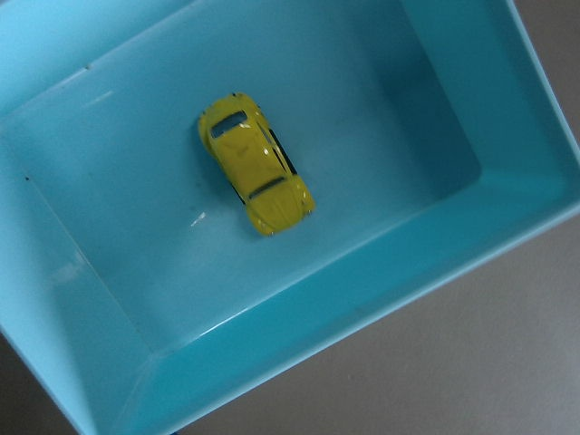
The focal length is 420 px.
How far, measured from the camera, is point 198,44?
0.991ft

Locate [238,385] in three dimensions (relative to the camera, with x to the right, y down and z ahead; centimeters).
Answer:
(-3.1, 10.0, 24.7)

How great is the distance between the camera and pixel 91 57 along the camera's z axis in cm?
29.5

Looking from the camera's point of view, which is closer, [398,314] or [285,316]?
[285,316]

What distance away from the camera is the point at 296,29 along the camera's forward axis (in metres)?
0.302

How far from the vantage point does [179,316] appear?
33.3 centimetres

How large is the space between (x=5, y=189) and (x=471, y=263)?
11.84 inches

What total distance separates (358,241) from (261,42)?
0.165 meters

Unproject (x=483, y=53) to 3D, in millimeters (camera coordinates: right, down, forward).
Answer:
(114, -97, 249)

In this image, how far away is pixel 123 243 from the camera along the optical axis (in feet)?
1.058

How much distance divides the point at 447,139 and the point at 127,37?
0.244 metres

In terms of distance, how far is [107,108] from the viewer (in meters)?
0.307

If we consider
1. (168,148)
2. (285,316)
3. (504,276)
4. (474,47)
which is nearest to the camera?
(474,47)

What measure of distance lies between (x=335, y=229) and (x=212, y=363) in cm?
13.3

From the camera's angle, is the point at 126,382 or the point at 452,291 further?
the point at 452,291

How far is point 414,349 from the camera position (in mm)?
344

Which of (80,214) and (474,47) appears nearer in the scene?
(474,47)

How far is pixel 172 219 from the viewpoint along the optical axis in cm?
32.1

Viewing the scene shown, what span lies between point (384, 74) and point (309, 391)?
10.14 inches

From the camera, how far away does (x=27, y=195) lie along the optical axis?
0.989ft

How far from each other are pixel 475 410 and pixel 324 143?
25.8cm

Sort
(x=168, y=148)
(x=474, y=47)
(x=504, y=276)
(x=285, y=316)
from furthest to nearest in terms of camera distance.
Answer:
(x=504, y=276), (x=168, y=148), (x=285, y=316), (x=474, y=47)

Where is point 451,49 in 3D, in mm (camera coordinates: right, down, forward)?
(106, -111, 277)
